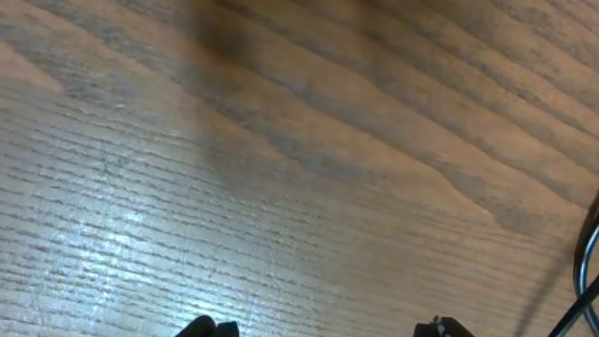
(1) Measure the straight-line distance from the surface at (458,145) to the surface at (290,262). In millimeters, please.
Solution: 77mm
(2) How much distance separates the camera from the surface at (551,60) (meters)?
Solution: 0.170m
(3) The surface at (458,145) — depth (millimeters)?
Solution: 172mm
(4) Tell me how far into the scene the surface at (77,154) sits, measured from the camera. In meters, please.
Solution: 0.152m
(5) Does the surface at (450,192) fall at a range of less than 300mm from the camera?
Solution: yes
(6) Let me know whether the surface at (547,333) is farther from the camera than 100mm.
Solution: yes
